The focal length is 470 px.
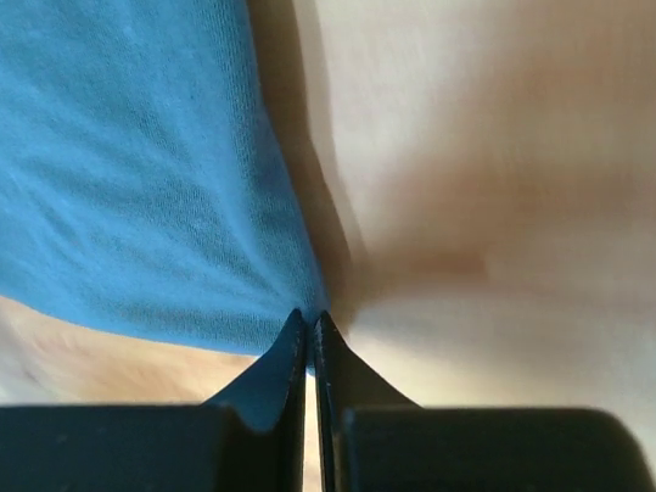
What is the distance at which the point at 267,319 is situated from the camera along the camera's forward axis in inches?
6.23

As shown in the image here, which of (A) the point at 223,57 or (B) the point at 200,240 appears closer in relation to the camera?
(A) the point at 223,57

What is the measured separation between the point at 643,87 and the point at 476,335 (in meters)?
0.070

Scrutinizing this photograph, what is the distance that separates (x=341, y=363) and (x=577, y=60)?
0.071 metres

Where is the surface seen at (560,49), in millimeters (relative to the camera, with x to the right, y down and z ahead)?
(40, -34, 83)

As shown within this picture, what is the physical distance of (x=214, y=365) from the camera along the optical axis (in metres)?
0.205

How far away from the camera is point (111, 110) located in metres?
0.135

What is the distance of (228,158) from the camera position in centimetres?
12.4

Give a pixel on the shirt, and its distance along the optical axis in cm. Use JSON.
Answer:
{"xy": [102, 163], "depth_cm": 14.9}

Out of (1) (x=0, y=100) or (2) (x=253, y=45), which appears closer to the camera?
(2) (x=253, y=45)

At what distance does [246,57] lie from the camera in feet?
0.354

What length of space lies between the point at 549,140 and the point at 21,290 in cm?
24.5

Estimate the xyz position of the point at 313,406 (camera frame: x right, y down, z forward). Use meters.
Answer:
(-0.002, 0.026, 0.076)

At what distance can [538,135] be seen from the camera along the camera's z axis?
0.093 m

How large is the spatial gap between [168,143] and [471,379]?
111 mm

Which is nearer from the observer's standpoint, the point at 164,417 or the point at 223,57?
the point at 164,417

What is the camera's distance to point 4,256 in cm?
22.0

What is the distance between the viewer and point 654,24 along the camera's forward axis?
2.99 inches
